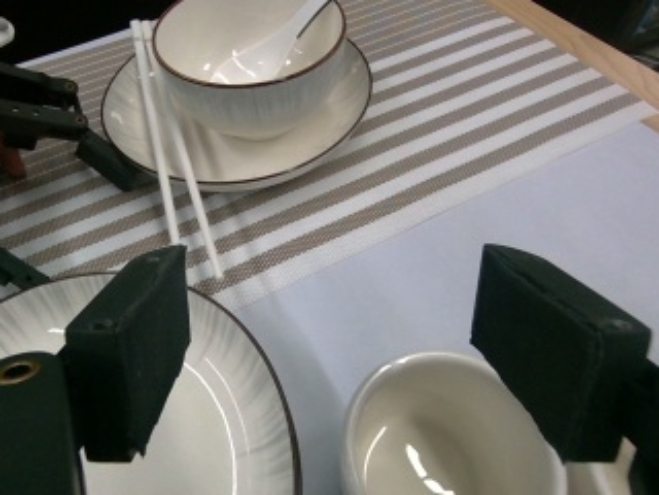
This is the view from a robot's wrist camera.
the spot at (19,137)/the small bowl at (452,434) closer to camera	the small bowl at (452,434)
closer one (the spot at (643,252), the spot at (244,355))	the spot at (244,355)
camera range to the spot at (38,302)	19.9 cm
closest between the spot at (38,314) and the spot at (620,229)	the spot at (38,314)
